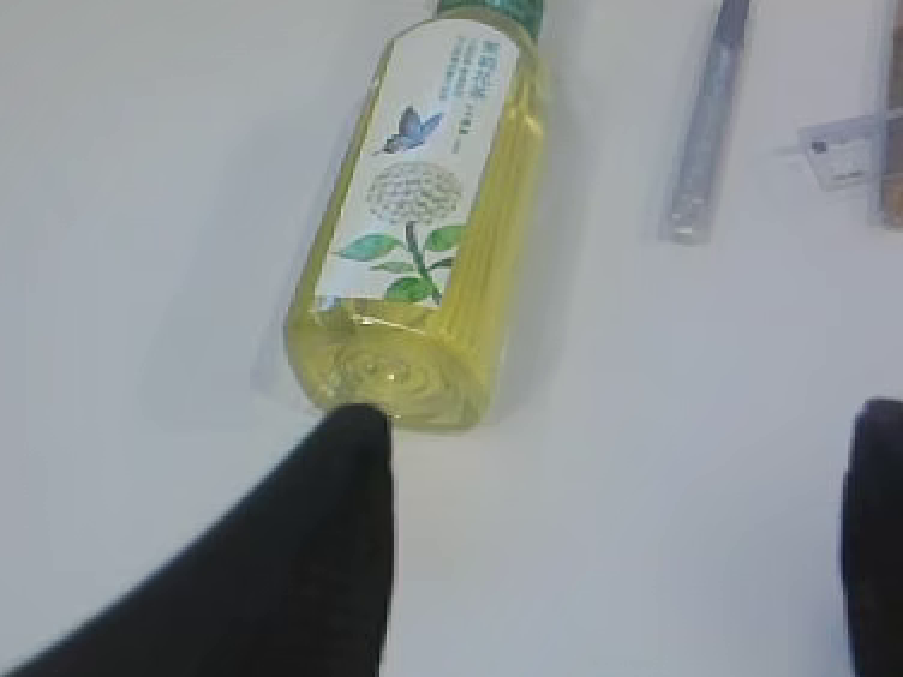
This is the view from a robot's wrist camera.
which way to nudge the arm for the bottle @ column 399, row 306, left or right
Left.
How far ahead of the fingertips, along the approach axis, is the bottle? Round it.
20 cm.
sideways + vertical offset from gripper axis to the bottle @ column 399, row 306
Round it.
Left: 6 cm, down: 9 cm.
